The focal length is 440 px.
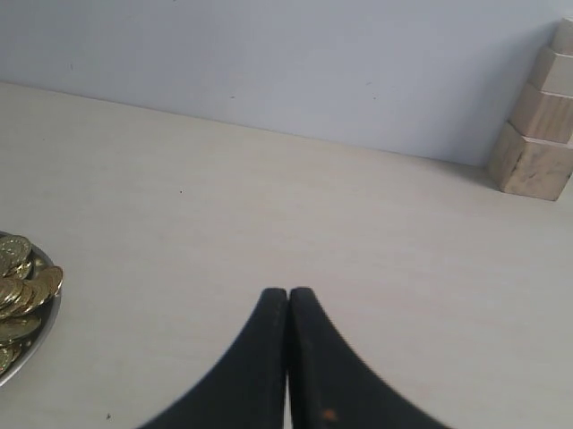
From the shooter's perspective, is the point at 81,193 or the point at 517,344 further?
the point at 81,193

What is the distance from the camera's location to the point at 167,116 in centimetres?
65.7

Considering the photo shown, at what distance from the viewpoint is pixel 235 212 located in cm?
47.7

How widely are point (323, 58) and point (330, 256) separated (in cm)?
29.9

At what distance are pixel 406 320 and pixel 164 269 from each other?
8.41 inches

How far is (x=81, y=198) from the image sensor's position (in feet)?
1.506

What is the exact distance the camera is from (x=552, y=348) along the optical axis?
1.219 feet

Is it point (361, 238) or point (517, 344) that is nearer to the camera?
point (517, 344)

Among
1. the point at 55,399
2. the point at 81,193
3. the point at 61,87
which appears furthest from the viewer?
the point at 61,87

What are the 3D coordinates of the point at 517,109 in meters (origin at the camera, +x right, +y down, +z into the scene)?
(0.315, -0.118, 0.602)

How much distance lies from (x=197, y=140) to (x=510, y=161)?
16.68 inches

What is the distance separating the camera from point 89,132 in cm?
58.0

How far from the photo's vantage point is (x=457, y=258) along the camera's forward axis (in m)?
0.462

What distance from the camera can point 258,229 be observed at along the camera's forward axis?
1.502ft

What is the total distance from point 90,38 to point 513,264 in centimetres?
61.6

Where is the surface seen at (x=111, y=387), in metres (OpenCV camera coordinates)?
(-0.113, 0.125, 0.291)

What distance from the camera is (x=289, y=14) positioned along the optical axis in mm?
579

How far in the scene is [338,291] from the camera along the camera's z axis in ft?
1.294

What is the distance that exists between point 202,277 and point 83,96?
42.8cm

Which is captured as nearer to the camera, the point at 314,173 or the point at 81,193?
the point at 81,193

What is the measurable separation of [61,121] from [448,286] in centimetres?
52.0

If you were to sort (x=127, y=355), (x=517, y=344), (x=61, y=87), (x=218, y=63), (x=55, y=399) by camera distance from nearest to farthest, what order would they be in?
(x=55, y=399) → (x=127, y=355) → (x=517, y=344) → (x=218, y=63) → (x=61, y=87)

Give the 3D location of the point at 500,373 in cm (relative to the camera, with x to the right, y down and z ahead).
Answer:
(16.5, 13.5, 34.2)
